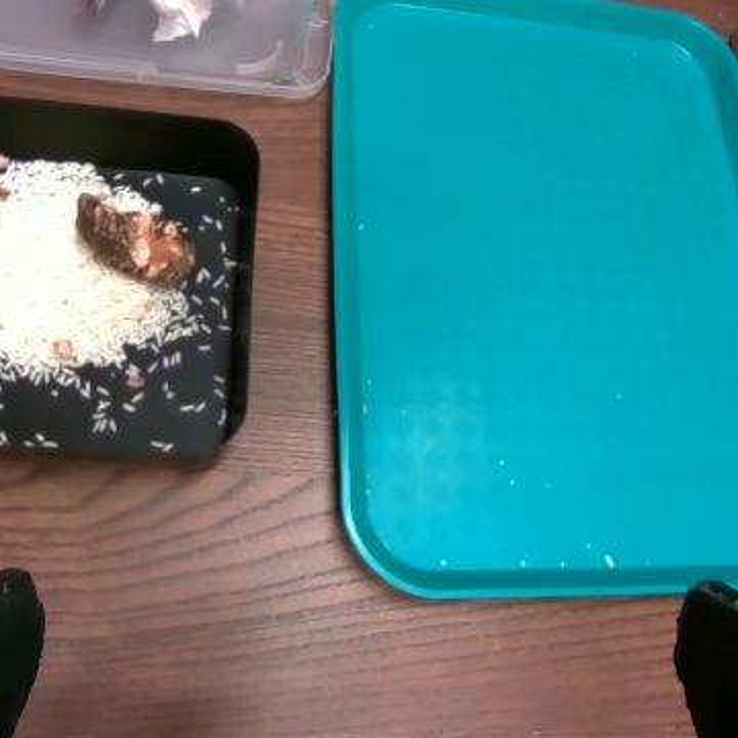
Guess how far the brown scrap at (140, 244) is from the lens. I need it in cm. 35.0 cm
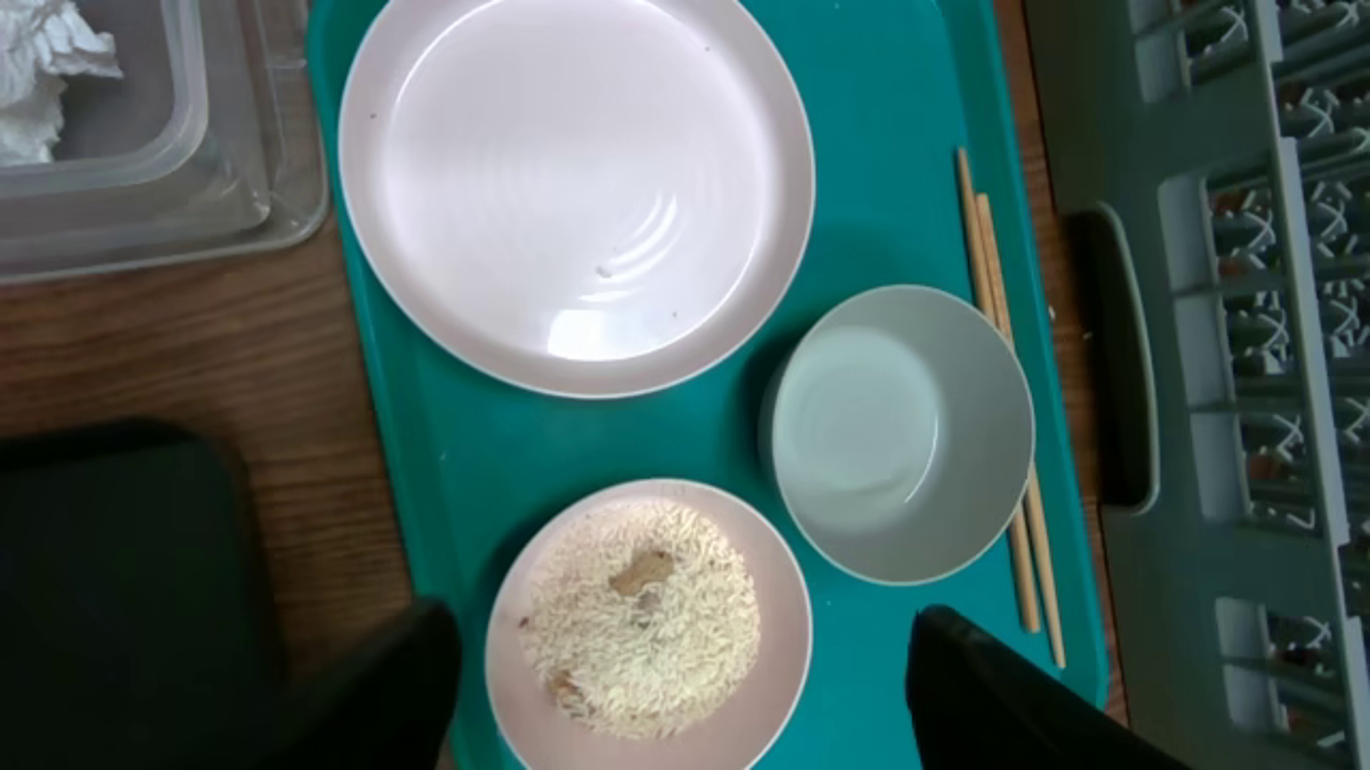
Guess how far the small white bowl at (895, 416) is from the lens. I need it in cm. 32.4 cm
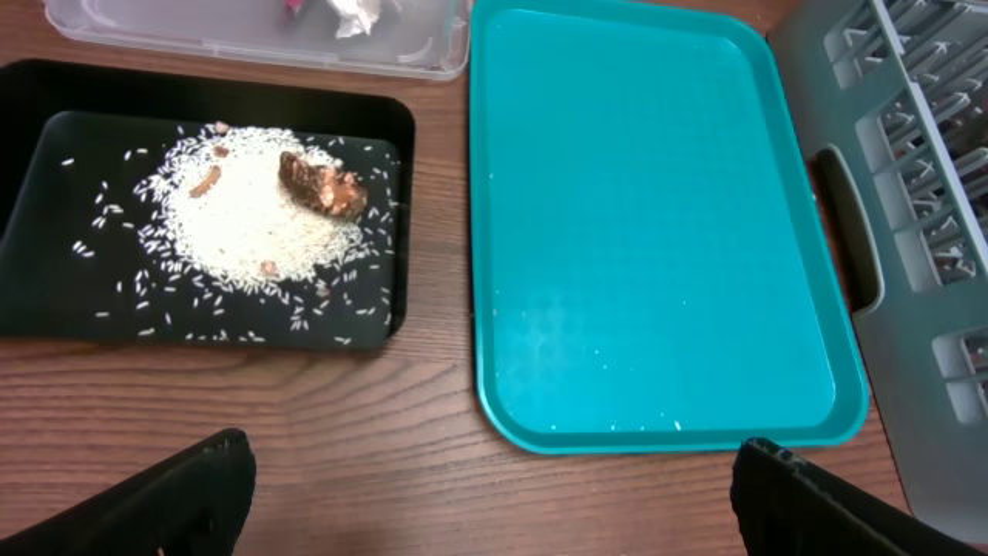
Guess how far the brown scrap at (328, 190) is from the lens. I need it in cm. 35.2 cm
